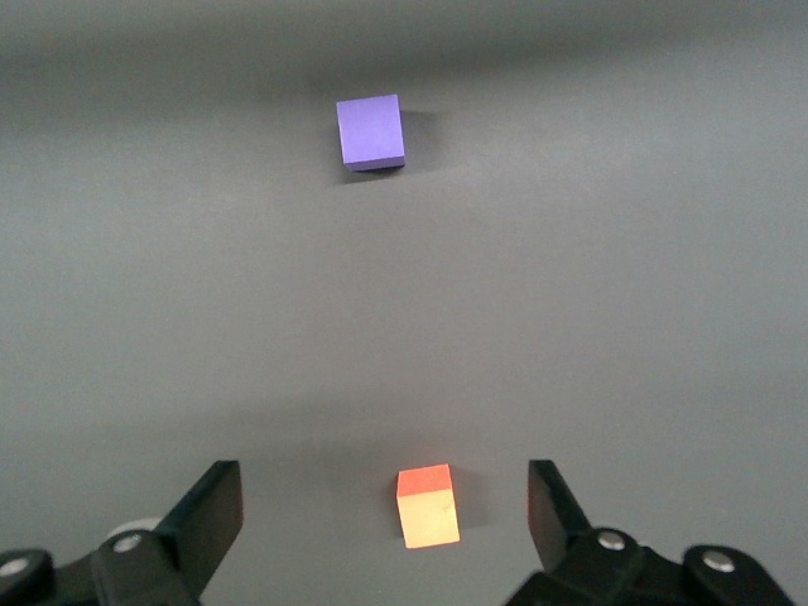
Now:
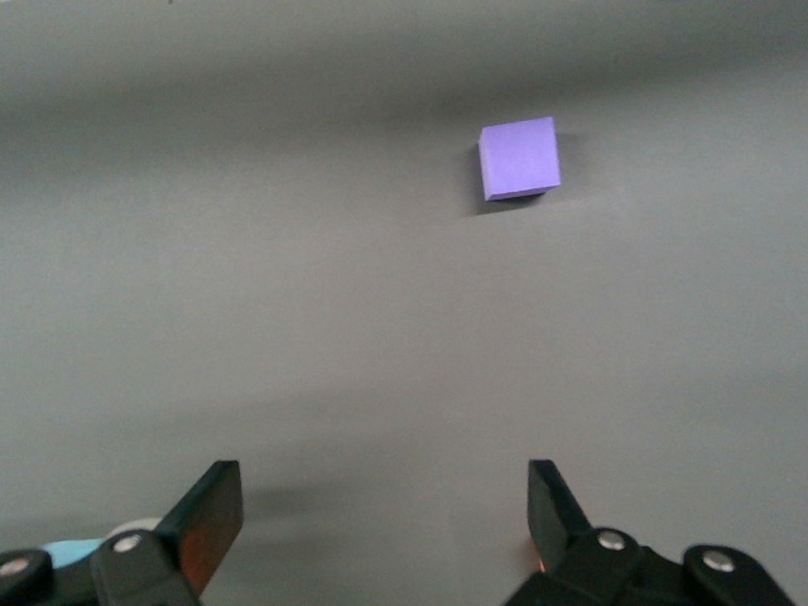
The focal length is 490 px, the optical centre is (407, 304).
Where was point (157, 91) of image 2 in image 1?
[44, 58]
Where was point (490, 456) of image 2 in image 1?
[357, 405]
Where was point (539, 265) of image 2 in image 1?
[399, 231]
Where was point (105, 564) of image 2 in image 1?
on the gripper
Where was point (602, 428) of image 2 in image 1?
[457, 380]
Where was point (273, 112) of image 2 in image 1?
[157, 84]
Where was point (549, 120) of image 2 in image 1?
[395, 97]
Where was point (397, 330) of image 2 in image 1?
[271, 288]
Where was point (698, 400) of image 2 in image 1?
[540, 356]
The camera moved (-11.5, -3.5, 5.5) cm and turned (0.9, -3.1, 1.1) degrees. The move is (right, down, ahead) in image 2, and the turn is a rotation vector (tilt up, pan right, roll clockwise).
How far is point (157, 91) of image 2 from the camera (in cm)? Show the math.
In image 1: (44, 58)
Lens distortion: small
With the camera's turn undone = (44, 58) rotated by (-0.9, 3.1, -1.1) degrees = (82, 83)
Shift in x = 82 - 157 = -75 px
Pixels from centre = 82 - 407 = -325 px
Depth = (focal length * move right - pixels from centre * move ahead) / shift = (490 * (-11.5) - (-325) * 5.5) / (-75) = (-5635 - (-1787.5)) / (-75) = -3847.5 / (-75) = 51.3 cm
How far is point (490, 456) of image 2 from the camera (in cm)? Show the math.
In image 1: (357, 405)
Lens distortion: small
With the camera's turn undone = (357, 405) rotated by (-0.9, 3.1, -1.1) degrees = (386, 413)
Shift in x = 386 - 490 = -104 px
Pixels from centre = 386 - 407 = -21 px
Depth = (focal length * move right - pixels from centre * move ahead) / shift = (490 * (-11.5) - (-21) * 5.5) / (-104) = (-5635 - (-115.5)) / (-104) = -5519.5 / (-104) = 53.1 cm
